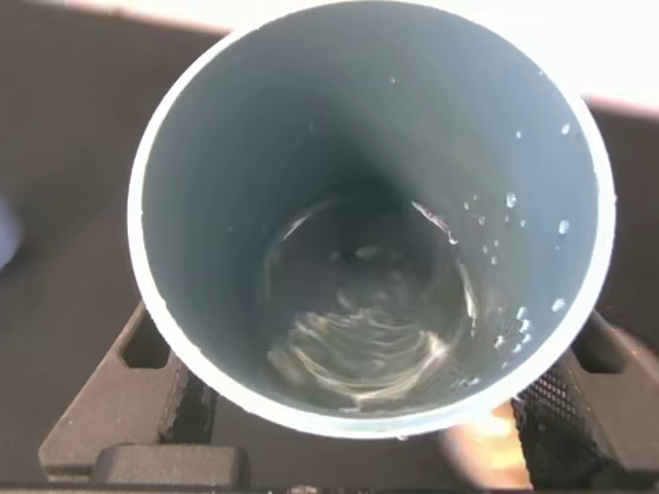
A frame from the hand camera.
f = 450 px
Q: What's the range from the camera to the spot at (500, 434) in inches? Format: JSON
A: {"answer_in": 10.4}
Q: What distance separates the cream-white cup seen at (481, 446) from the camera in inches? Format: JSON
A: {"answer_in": 10.4}
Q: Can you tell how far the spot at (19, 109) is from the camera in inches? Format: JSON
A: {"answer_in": 16.9}
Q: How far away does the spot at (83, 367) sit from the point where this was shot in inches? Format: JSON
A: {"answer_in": 12.2}
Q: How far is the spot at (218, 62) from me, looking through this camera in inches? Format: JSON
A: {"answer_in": 3.6}
